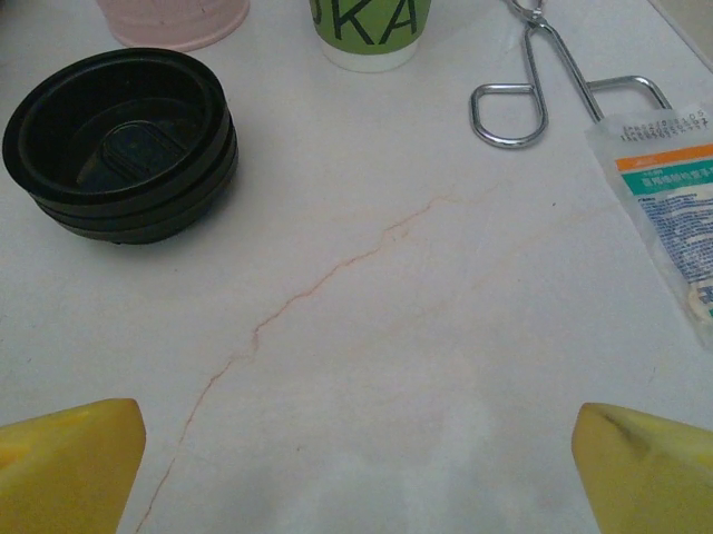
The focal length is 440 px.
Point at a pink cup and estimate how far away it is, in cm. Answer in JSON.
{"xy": [176, 25], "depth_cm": 25.2}
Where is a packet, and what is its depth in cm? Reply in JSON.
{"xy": [654, 155], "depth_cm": 21.7}
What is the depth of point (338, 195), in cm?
21.2
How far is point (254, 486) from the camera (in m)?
0.15
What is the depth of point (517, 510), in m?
0.15
